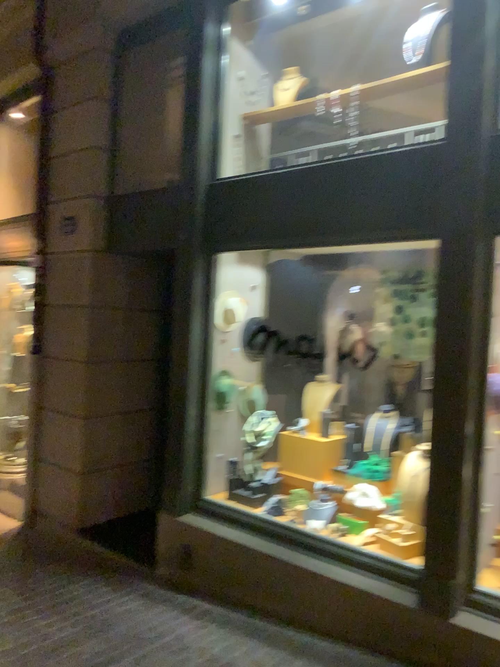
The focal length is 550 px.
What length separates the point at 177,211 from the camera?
4180 millimetres

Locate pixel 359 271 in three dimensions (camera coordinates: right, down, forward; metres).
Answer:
(0.95, -0.48, 4.77)

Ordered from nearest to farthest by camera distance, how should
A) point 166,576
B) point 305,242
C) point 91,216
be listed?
point 305,242
point 166,576
point 91,216

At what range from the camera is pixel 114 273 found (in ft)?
15.7

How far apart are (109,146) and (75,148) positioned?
31 centimetres

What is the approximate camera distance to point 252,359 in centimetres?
449

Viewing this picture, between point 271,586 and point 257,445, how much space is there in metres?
1.01

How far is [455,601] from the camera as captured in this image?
2.72 metres

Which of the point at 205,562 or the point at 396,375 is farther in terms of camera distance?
the point at 396,375

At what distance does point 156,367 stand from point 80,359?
2.11 ft

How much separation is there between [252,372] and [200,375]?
0.61 meters

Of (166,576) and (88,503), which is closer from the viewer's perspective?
(166,576)

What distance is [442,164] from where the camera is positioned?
112 inches

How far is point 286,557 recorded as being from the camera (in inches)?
132

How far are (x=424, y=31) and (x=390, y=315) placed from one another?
209 centimetres

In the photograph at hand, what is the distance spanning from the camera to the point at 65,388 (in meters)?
4.84

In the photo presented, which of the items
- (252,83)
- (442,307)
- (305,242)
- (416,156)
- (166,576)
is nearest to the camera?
(442,307)

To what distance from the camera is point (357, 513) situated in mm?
3639

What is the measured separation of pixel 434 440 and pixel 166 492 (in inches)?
83.0

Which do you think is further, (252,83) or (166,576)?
(252,83)

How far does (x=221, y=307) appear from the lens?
13.7ft

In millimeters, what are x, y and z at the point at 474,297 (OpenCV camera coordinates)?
(1114, -144, 2746)

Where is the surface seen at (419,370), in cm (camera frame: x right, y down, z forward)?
(134, 34, 436)
